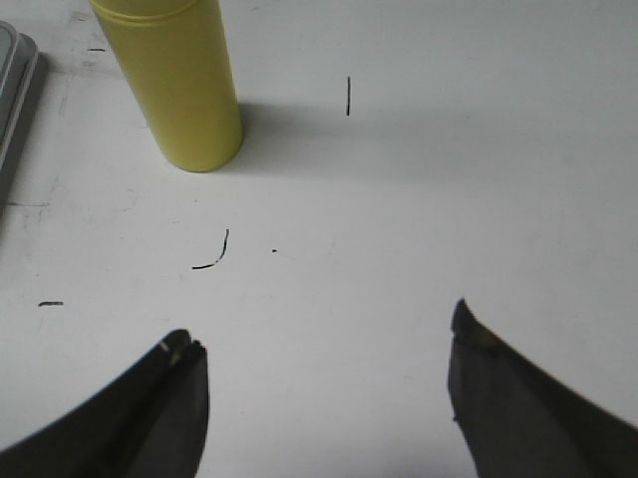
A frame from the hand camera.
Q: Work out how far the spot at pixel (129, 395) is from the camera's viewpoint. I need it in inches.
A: Close to 3.3 in.
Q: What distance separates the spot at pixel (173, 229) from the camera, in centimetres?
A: Roughly 34.2 cm.
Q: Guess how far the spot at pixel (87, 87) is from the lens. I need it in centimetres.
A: That's 38.9 cm.
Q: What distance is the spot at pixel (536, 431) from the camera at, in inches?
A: Somewhere near 2.9 in.
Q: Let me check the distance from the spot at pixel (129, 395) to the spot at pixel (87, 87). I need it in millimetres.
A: I get 367 mm.
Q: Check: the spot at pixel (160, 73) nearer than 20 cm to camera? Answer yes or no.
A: No
